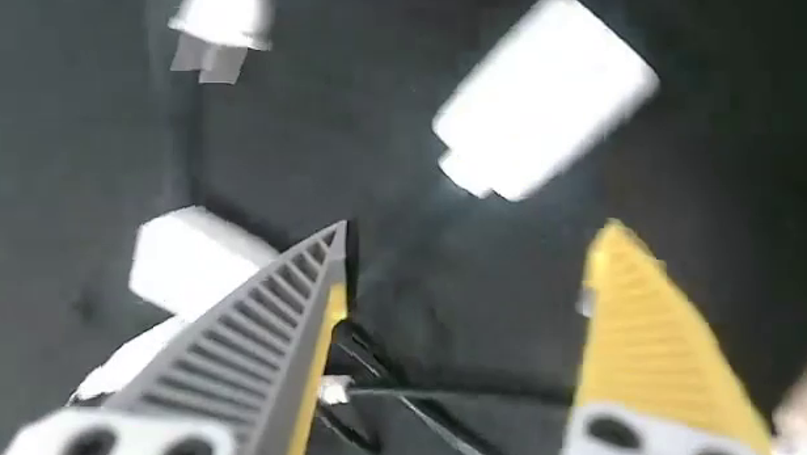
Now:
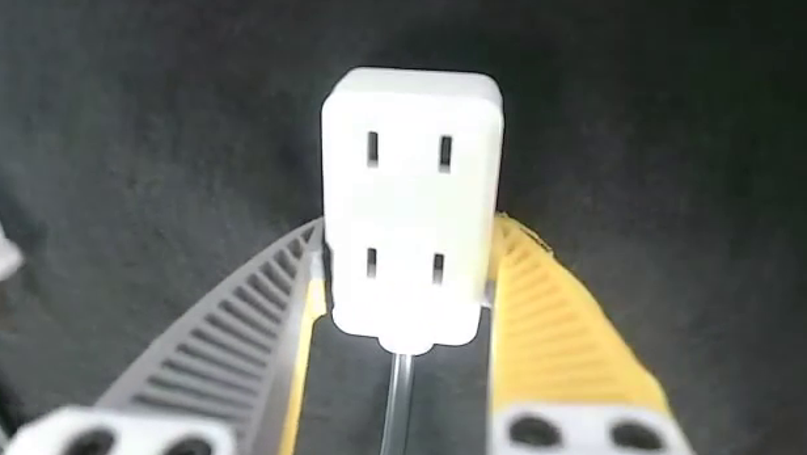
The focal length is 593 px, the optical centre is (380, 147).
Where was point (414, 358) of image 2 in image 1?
[455, 203]
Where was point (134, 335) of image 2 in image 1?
[256, 127]
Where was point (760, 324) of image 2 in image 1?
[738, 244]
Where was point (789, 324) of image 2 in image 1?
[763, 251]
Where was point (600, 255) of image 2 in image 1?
[625, 150]
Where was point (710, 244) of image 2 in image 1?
[715, 162]
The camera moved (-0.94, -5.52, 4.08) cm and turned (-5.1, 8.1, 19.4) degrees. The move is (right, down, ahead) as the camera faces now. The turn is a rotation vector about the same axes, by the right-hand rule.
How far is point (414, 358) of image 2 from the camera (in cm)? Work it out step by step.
Match in image 1: (455, 203)
Lens distortion: small
With the camera's turn undone = (455, 203) rotated by (5.1, -8.1, -19.4) degrees = (378, 137)
Disparity in y = 137 - 358 = -221 px
Pixels from centre = 137 - 147 = -10 px
Depth = (focal length * move down - pixels from centre * move ahead) / disparity = (593 * (-5.52) - (-10) * 4.08) / (-221) = (-3273.36 - (-40.8)) / (-221) = -3232.56 / (-221) = 14.6 cm
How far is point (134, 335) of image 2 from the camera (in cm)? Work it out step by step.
Match in image 1: (256, 127)
Lens distortion: small
With the camera's turn undone = (256, 127) rotated by (5.1, -8.1, -19.4) degrees = (157, 132)
Disparity in y = 132 - 335 = -203 px
Pixels from centre = 132 - 147 = -15 px
Depth = (focal length * move down - pixels from centre * move ahead) / disparity = (593 * (-5.52) - (-15) * 4.08) / (-203) = (-3273.36 - (-61.2)) / (-203) = -3212.16 / (-203) = 15.8 cm
